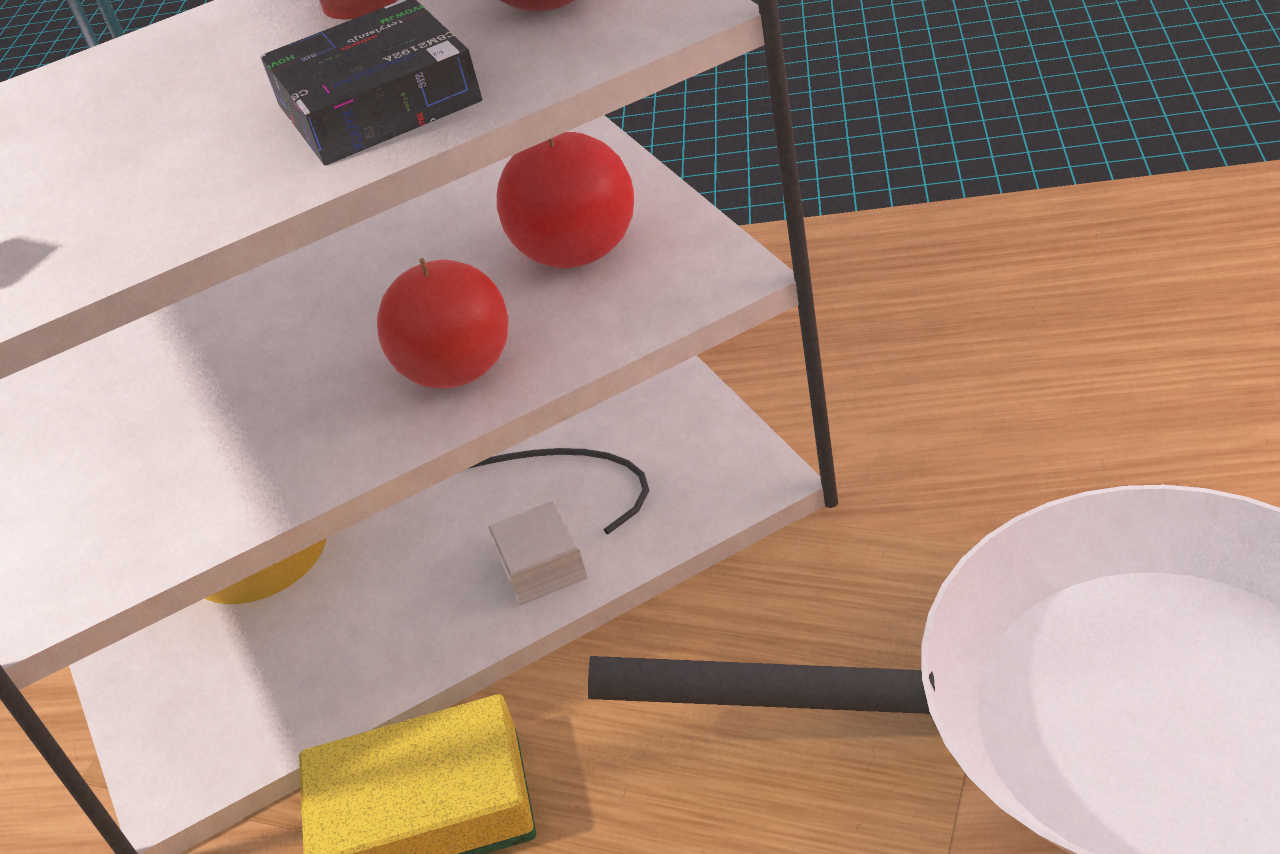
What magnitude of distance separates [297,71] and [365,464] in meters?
0.19

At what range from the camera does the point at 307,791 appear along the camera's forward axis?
30.23 inches

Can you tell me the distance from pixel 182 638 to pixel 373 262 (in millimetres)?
253

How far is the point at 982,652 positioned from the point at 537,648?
0.810 ft

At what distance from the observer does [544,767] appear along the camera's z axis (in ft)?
2.61

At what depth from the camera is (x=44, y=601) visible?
709mm

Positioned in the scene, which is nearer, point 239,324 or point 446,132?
point 446,132

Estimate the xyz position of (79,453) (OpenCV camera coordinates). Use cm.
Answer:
(-29.7, 1.4, 78.9)

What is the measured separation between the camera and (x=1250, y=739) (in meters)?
0.73

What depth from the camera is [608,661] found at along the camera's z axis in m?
0.75

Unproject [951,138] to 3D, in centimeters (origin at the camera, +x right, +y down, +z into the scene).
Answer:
(54.3, -50.3, 259.5)

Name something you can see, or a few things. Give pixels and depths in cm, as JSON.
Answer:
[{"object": "block", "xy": [538, 552], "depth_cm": 85.6}]

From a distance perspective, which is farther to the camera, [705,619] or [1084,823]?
[705,619]

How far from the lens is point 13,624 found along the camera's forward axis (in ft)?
2.30

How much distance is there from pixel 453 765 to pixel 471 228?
31.6cm

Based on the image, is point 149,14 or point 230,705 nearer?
point 230,705

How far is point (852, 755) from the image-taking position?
2.518 ft

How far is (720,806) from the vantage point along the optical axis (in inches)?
29.87
